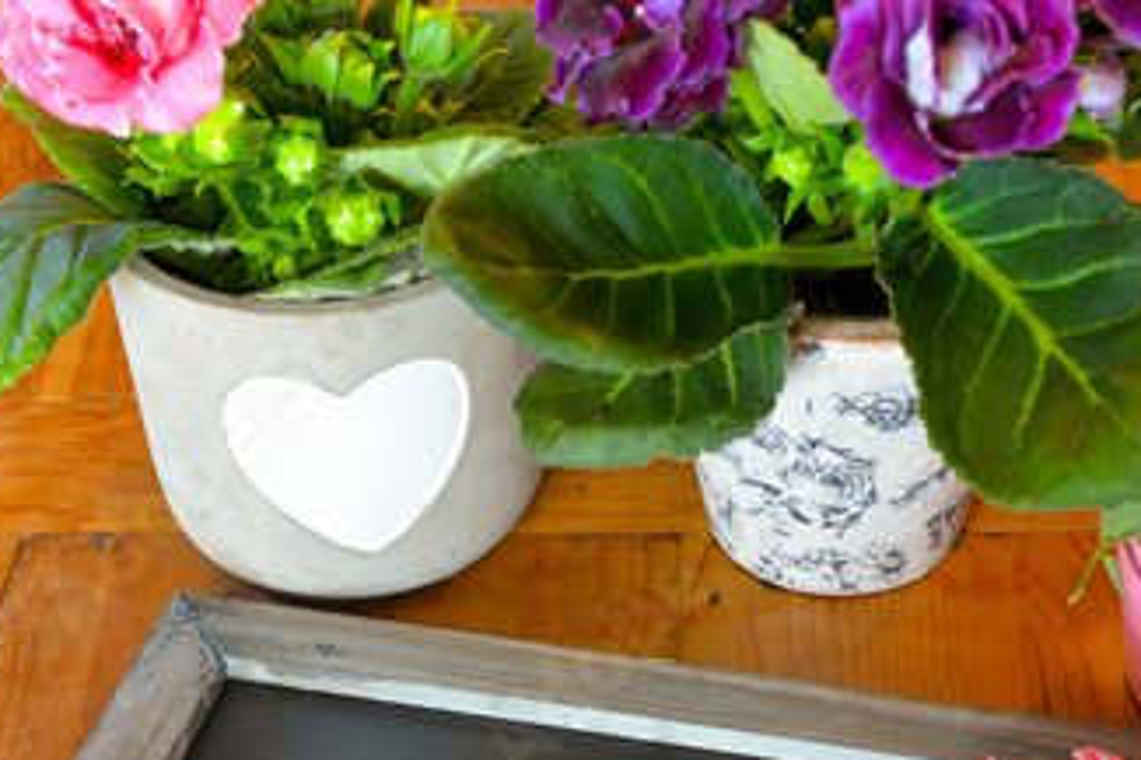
Prompt: How far into the scene is the white heart on pot at pixel (351, 450), counting from the camera?
A) 71.7 centimeters
B) 16.6 centimeters
C) 34.5 centimeters
D) 148.8 centimeters
Response: A

Prompt: width of the grey ceramic flower pot at pixel (330, 432)?
A) 31.7 centimeters
B) 8.0 centimeters
C) 12.6 centimeters
D) 20.0 centimeters
Response: C

Prompt: Planning a pinch grasp: is the large green leaf at pixel (614, 250) narrower than the 4 centimeters finger gap?
A) No
B) Yes
Response: A

Prompt: What distance separates the large green leaf at pixel (614, 250) from the camera?
A) 247.7 centimeters
B) 127.1 centimeters
C) 65.2 centimeters
D) 33.4 centimeters
Response: C

